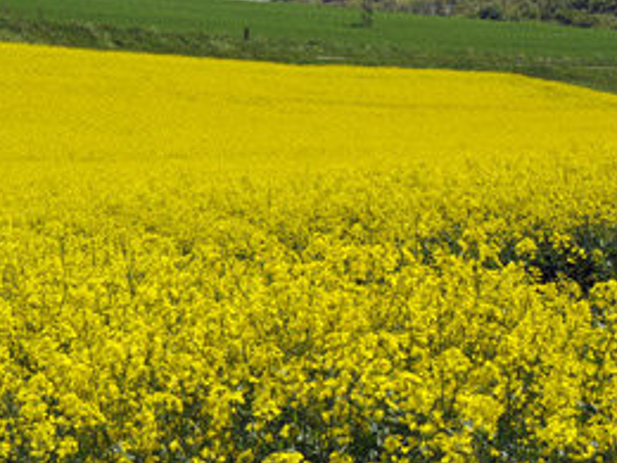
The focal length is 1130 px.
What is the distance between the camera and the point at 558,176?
51.6ft

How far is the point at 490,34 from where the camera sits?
228 feet

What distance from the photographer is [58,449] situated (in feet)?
17.1

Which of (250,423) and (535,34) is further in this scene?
(535,34)

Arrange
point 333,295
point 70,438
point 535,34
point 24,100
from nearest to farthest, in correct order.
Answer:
point 70,438 → point 333,295 → point 24,100 → point 535,34

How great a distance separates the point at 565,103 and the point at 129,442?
3182cm

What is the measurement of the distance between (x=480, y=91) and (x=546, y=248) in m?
23.8

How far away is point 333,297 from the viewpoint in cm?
702

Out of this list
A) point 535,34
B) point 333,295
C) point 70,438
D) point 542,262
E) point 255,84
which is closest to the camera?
point 70,438

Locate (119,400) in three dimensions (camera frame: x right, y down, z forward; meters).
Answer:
(-0.96, 0.86, 5.75)

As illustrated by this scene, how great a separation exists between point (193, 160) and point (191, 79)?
12.0 m

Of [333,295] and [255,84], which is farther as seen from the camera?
[255,84]

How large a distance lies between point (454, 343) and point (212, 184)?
29.8 feet

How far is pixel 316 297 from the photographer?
7211 mm

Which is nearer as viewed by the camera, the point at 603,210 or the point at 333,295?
the point at 333,295

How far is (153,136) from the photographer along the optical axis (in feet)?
78.3

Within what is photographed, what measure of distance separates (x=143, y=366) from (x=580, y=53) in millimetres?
55749

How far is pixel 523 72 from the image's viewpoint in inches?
1816

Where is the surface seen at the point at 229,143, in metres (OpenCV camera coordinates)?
(-1.66, -1.84, 23.52)

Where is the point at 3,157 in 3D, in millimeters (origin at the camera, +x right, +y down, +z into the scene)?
(-5638, -1353, 20426)

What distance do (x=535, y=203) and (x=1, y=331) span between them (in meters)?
8.04

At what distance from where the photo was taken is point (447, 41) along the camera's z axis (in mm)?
62415

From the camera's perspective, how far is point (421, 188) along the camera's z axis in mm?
15632
